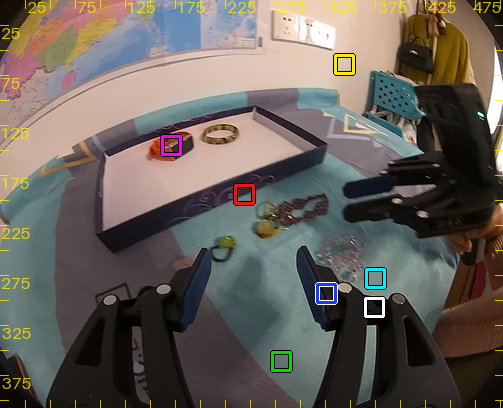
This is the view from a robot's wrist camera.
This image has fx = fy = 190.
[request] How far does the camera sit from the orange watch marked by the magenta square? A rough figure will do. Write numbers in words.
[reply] Twenty-four centimetres
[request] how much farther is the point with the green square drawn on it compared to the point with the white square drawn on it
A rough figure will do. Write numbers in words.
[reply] Four centimetres
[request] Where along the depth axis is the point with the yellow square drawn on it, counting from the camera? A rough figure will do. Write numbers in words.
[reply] Fifty-one centimetres
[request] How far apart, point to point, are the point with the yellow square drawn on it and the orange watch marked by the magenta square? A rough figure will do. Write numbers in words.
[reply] Sixty-seven centimetres
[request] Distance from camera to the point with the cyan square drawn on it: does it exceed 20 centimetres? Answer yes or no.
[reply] No
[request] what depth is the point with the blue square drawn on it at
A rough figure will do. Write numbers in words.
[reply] Seven centimetres
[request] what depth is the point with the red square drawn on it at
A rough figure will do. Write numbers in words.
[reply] Twenty-one centimetres
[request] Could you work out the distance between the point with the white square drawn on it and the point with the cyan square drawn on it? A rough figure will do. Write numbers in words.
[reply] Ten centimetres
